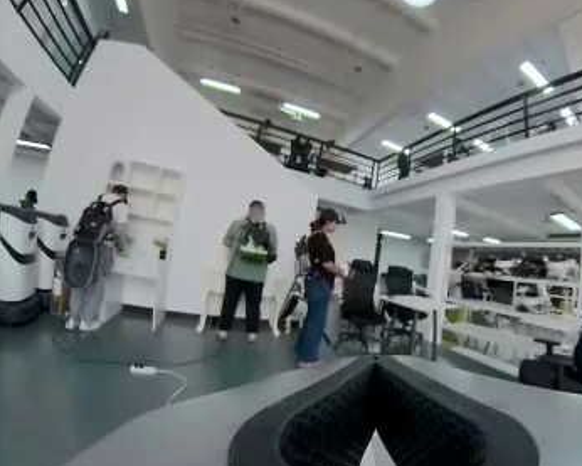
A straight line from the surface at [258, 300] to the surface at [239, 56] would be 663cm long.
The surface at [423, 42] and the surface at [258, 280] are 602cm apart.
The surface at [217, 180] and the surface at [416, 258] are 705cm apart.
